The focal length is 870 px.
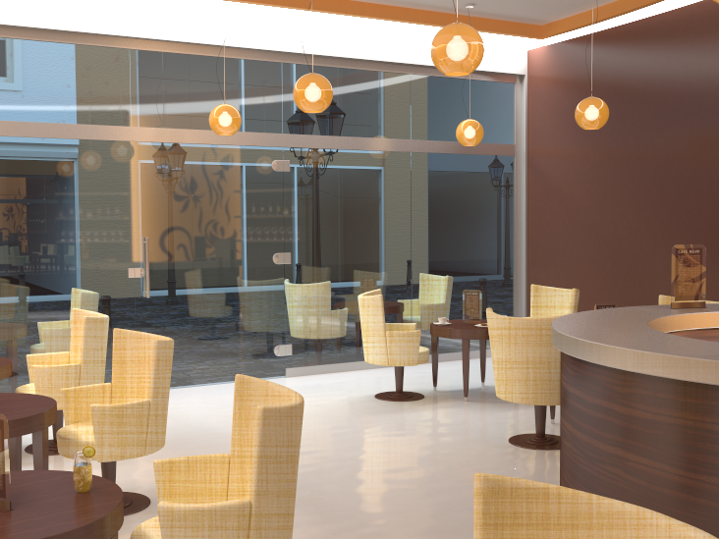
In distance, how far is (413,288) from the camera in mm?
10259

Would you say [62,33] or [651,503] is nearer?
[651,503]

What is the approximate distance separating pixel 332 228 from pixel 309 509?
4966 mm

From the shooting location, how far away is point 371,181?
9917 millimetres

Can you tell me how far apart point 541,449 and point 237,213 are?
423 centimetres

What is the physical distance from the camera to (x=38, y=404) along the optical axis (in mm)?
4809

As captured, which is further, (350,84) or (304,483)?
(350,84)

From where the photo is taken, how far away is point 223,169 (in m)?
9.03

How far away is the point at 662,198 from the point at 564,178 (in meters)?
1.53

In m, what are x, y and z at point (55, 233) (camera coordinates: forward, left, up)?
(8.21, 2.89, 0.35)

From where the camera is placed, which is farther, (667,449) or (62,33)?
(62,33)

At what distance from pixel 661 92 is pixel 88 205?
5879 millimetres

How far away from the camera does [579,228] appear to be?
10.2 m

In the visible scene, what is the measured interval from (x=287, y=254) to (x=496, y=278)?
9.47 feet

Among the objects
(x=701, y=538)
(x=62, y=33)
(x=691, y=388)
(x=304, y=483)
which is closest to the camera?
(x=701, y=538)

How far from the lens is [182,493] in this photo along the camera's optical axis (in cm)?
367

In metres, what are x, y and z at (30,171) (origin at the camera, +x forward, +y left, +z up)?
(8.08, 3.07, 0.92)

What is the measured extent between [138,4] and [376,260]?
12.3ft

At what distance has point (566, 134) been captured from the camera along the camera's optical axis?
1031 cm

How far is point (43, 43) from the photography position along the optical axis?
8.09 meters

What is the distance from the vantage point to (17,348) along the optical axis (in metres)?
8.08

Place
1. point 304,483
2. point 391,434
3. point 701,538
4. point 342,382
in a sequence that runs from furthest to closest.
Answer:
point 342,382 > point 391,434 > point 304,483 > point 701,538

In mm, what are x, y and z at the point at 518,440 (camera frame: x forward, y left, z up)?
(6655, -1206, -1301)
